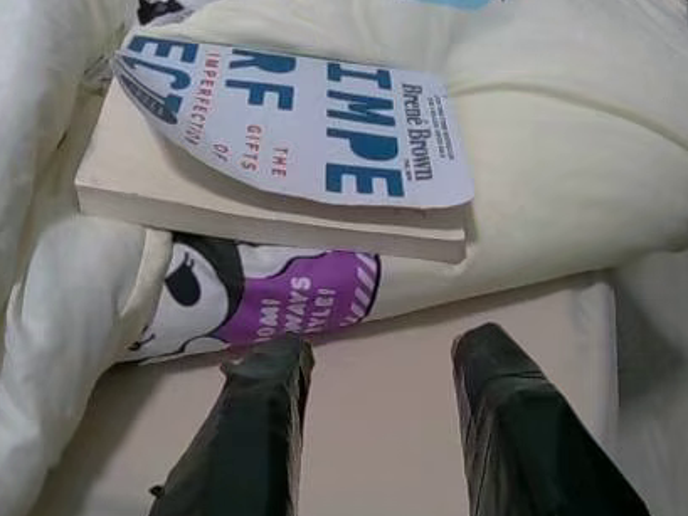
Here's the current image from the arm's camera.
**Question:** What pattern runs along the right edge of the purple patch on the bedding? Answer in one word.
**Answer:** Stripes

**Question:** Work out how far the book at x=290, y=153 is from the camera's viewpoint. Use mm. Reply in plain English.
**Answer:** 369 mm from the camera.

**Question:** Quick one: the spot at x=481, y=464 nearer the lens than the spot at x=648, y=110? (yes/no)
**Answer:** yes

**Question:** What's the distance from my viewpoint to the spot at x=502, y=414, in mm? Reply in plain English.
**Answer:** 80 mm, roughly.

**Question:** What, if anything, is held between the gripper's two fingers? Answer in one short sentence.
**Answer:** The gripper isn't holding anything between its fingers.

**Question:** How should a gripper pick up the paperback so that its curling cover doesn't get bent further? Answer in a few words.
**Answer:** Grip the cover and pages together, gently.

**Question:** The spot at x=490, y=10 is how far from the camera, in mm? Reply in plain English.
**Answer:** The camera is 447 mm from the spot at x=490, y=10.

